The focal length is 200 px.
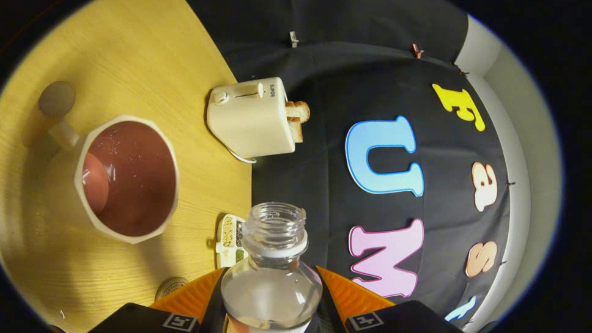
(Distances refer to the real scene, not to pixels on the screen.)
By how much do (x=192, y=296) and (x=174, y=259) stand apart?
0.651ft

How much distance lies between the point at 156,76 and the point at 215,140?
234 mm

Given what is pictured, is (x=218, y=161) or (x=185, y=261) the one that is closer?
(x=185, y=261)

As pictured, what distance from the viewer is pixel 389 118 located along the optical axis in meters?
0.74

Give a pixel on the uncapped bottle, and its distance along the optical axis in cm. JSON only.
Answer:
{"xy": [271, 281], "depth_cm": 8.7}

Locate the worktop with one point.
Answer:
(134,38)

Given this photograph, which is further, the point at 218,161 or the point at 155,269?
the point at 218,161

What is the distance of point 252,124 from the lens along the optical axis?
0.39 meters

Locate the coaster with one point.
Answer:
[56, 99]

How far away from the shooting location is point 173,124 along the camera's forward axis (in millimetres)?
290

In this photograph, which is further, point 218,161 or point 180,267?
point 218,161

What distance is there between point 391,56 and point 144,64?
3.731 ft

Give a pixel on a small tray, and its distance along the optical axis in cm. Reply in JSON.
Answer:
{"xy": [230, 240], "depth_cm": 39.1}

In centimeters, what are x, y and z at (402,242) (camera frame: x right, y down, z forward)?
(37.5, 28.2, 57.4)

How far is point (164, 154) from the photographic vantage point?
0.12m

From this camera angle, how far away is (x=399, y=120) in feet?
2.42

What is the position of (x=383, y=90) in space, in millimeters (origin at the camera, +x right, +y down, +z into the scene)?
(406, -405, 801)

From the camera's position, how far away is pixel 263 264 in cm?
9.0

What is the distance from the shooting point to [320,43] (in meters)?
0.87

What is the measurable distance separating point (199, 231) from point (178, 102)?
0.28m

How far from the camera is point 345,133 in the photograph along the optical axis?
0.74 metres
